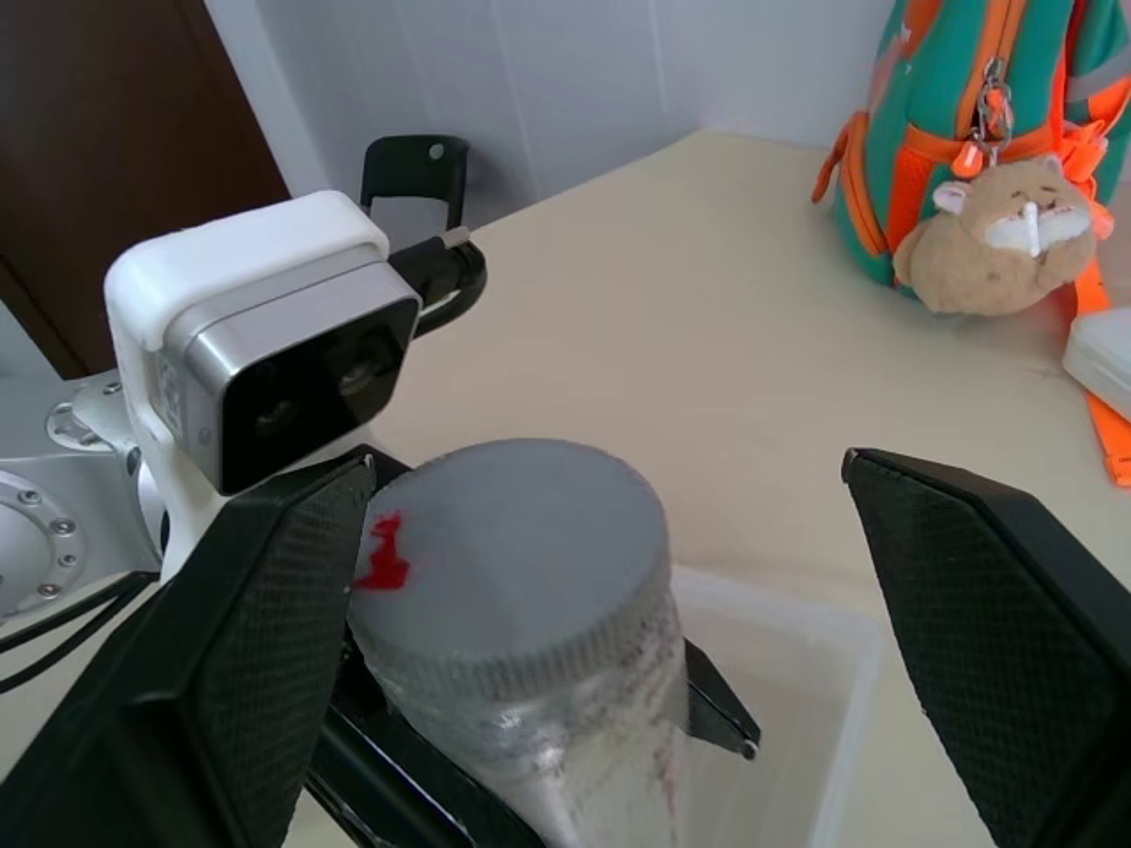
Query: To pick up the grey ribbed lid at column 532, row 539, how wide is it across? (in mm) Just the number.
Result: 41
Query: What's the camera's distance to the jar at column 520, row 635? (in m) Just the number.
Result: 0.094
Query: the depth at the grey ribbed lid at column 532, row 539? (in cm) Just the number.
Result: 10.9
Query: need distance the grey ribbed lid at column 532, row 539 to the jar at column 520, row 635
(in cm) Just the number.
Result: 1.8
